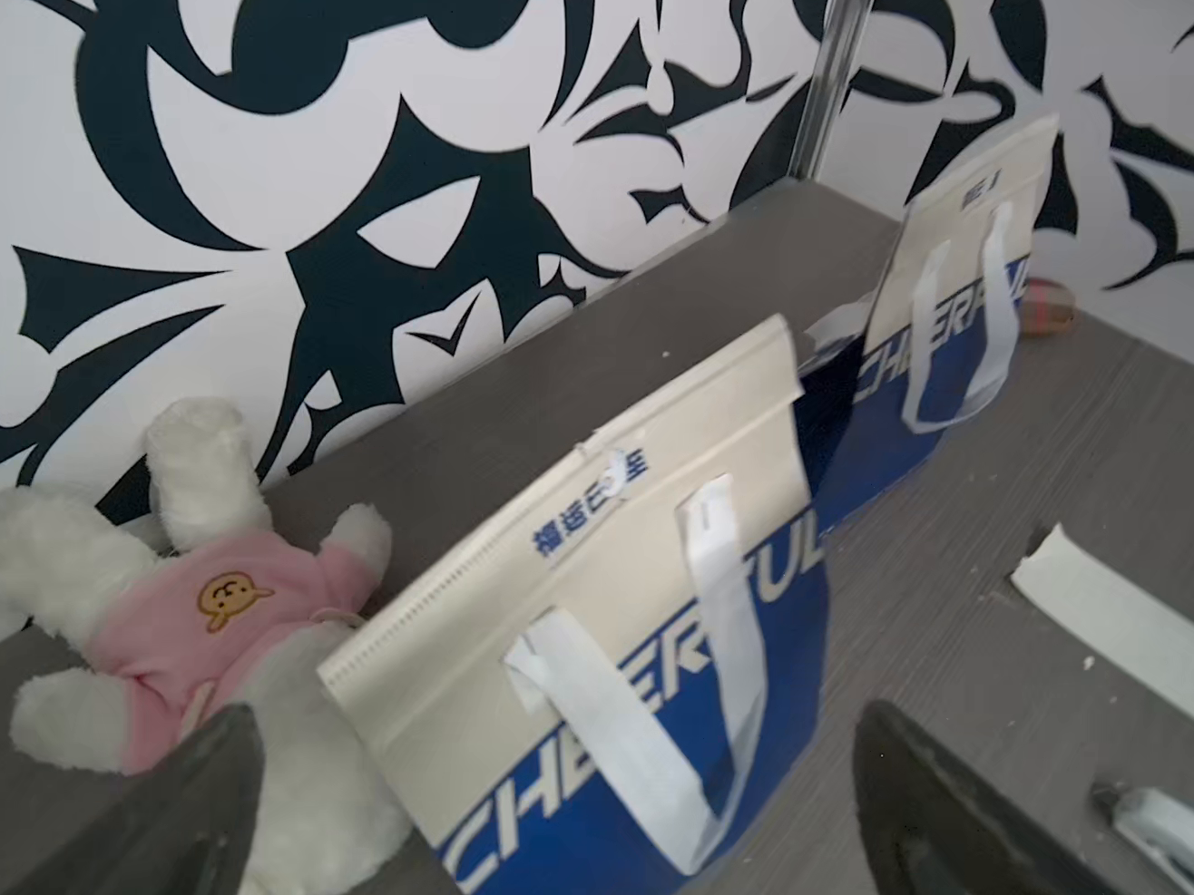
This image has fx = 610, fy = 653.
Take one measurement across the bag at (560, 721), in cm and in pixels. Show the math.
Actual size ≈ 20.0 cm
Edges: (422, 833), (816, 515)
Apparent size = √((816 - 422)² + (833 - 515)²) = 506 px
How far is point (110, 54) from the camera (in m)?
0.33
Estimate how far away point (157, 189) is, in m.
0.38
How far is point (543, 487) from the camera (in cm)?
19.7
